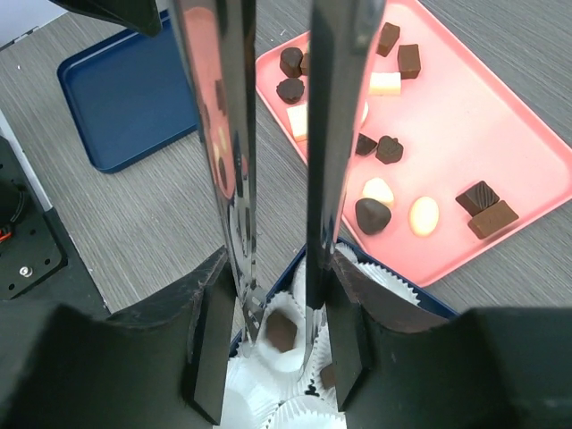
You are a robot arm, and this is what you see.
**Question:** Length of the mid-brown chocolate block at (499,214) (millimetres)? Answer in JSON.
**Answer:** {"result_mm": 38}

**Question:** Planning a pinch grasp on the mid-brown chocolate block at (499,214): how wide is it (millimetres)? Answer in JSON.
**Answer:** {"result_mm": 21}

**Question:** Could you work out the distance between the tray at (463,127) and the mid-brown chocolate block at (499,214) (millimetres)? Answer in JSON.
**Answer:** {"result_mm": 102}

